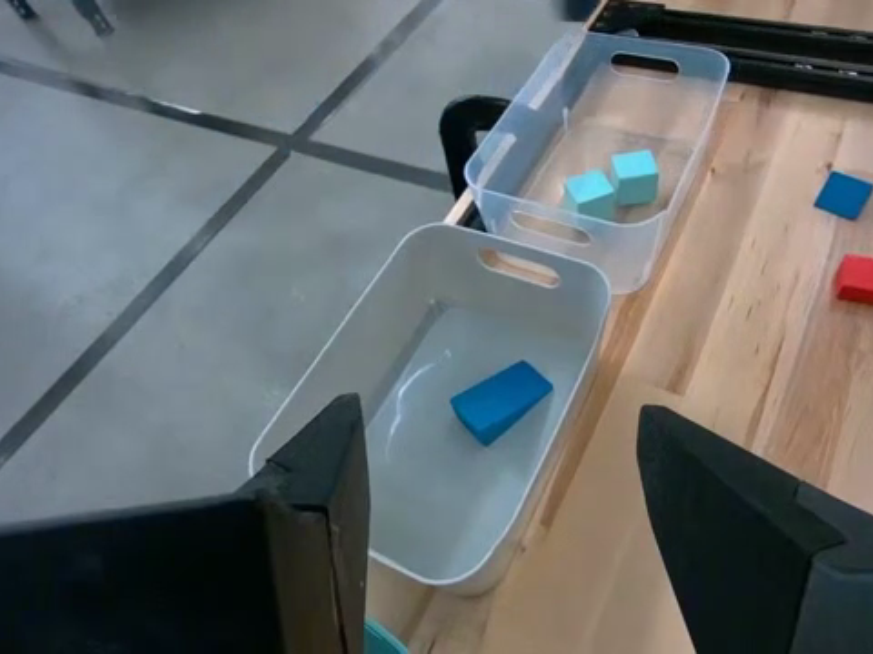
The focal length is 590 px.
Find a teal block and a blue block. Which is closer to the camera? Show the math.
Teal block: pixel (633, 164), depth: about 45.3 cm
Blue block: pixel (501, 398), depth: about 37.2 cm
Compare the depths: 37.2 < 45.3
Answer: blue block
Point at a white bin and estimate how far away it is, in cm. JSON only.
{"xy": [448, 318], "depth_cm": 42.8}
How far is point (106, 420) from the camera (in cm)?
145.6
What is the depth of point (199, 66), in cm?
238.4
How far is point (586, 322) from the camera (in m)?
0.373
